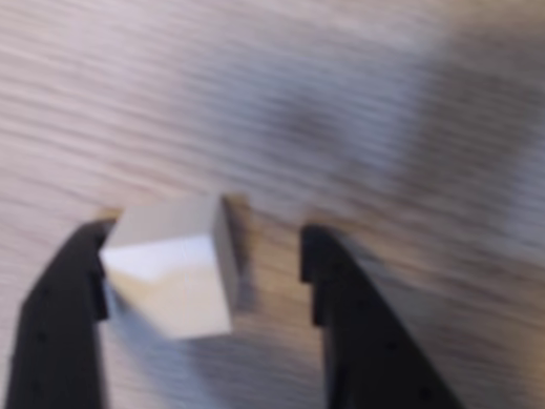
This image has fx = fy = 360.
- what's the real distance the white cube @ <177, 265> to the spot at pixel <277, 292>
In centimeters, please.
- The distance is about 3.6 centimeters.
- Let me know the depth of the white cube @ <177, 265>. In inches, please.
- Roughly 3.6 inches from the viewpoint.
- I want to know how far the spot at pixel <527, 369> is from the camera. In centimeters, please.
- 12.1 centimeters, roughly.
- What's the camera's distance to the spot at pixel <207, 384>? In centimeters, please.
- 12.0 centimeters from the camera.
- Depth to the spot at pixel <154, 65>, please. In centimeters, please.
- Its depth is about 9.8 centimeters.
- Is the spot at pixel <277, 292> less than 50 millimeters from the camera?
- No.
